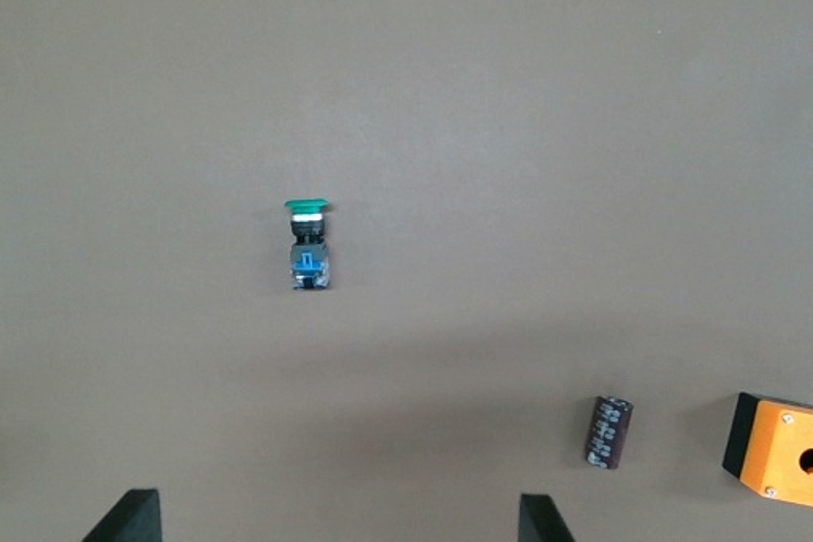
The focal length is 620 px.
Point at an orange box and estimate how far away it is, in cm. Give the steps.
Location: (791, 450)
Edges: (780, 500), (803, 406)
Size in the image = sqrt((803 - 780)**2 + (500 - 406)**2) = 97 px
Actual size ~ 8.2 cm
Distance = focal length * actual size / size in the image = 620 * 8.2 / 97 = 52.4 cm
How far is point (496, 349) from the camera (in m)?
0.57
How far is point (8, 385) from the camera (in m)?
0.59
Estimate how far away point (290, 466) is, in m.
0.59
